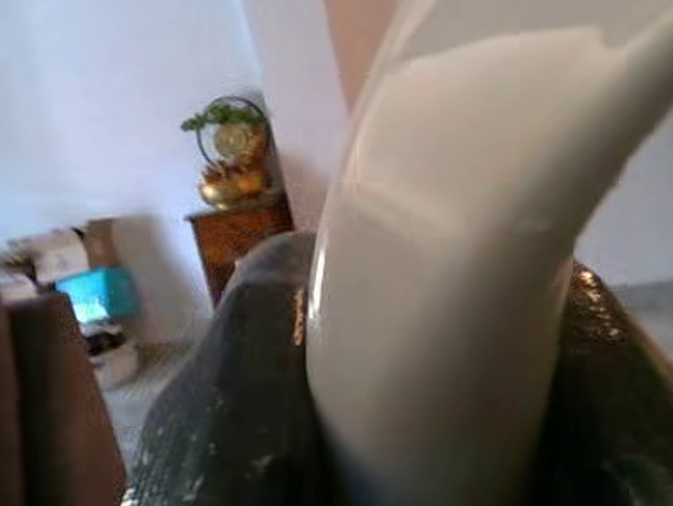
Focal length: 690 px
whats closer to the camera the point at column 10, row 378 or the point at column 332, row 407
Answer in a sentence.
The point at column 332, row 407 is nearer the lens.
Work out how far the point at column 303, row 418 is from the point at column 322, row 410. Tell me briefly.
~0.2 cm
How far is the point at column 545, row 390 from where the picture was taken? Tell me briefly.
5.9 cm from the camera.
Could you check if the point at column 303, row 418 is closer to the camera than 10 cm? (Y/N)
Y
